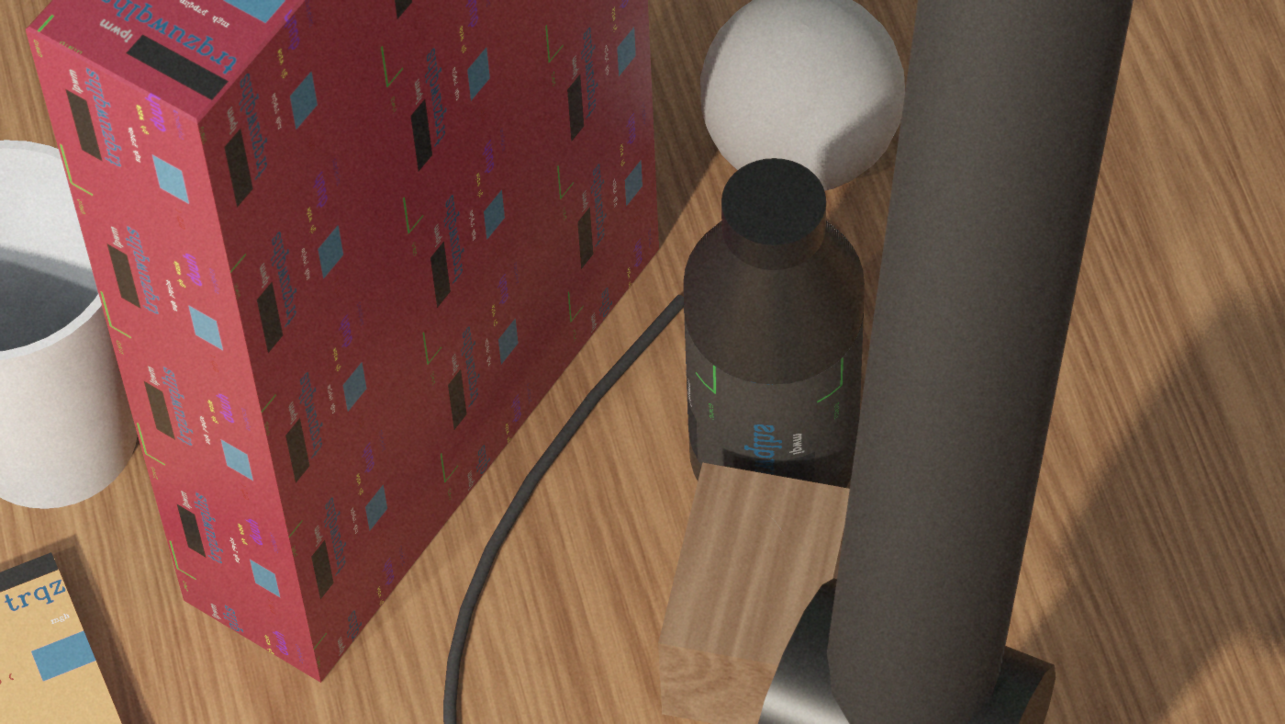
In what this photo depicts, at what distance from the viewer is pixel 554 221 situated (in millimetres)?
1155

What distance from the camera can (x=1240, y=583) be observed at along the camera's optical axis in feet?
3.868

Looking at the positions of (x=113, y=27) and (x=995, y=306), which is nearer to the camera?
(x=995, y=306)

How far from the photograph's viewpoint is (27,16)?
4.290 feet

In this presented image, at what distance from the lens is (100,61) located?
3.043ft

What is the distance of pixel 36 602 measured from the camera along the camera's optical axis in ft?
3.851

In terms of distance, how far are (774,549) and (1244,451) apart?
16.7 cm

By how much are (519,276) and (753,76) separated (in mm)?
114

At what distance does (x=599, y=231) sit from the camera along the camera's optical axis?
119.3 centimetres

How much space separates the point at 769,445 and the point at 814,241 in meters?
0.088

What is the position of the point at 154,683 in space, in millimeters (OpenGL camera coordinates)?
(-150, -98, -1172)

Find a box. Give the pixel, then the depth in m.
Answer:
[343, 264], 1.033 m

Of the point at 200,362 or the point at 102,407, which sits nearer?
the point at 200,362

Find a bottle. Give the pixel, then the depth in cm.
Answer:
(774, 332), 110.7 cm

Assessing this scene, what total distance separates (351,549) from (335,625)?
0.030 metres

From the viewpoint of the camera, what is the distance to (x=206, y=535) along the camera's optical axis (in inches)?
44.46

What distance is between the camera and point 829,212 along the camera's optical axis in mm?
1256

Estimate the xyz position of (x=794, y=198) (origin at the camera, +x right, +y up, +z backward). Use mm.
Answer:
(43, 47, -1090)

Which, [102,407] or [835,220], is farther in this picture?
[835,220]
